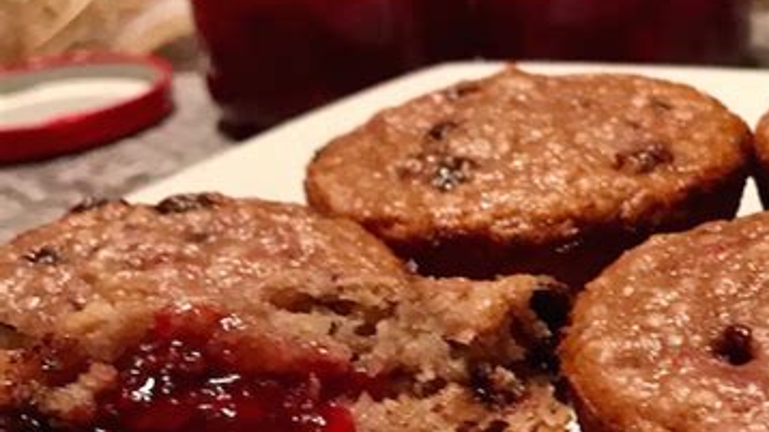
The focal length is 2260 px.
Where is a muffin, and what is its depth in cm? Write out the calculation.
Pixel: (535, 173)
Endpoints: (308, 190), (750, 155)
Span in the image = √((750 − 308)² + (190 − 155)²) = 443 px
Physical span ≈ 6.7 cm
Distance from the camera = focal length × physical span / span in the image = 2260 × 6.7 / 443 = 34.2 cm
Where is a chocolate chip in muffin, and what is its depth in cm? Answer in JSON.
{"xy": [185, 203], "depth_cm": 31.9}
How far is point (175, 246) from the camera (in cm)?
30.8
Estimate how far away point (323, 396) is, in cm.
28.5
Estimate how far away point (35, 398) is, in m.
0.282
